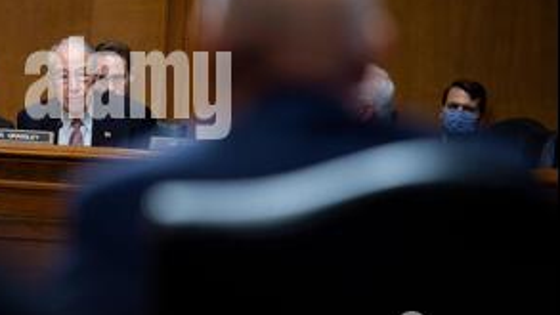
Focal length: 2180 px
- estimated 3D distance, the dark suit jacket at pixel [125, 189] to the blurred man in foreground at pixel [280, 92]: 0.9 ft
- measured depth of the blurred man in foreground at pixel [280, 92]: 10.7 ft
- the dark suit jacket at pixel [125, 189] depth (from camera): 10.6 ft
